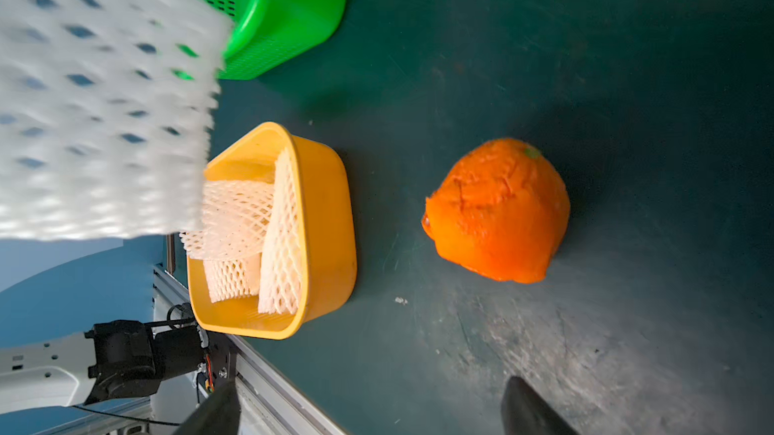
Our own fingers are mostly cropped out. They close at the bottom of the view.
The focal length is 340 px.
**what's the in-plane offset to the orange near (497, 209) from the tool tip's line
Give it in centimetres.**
right 6, then up 2

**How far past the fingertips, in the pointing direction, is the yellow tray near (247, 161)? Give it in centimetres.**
27

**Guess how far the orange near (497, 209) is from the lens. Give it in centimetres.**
15

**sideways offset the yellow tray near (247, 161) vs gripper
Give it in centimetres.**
left 12

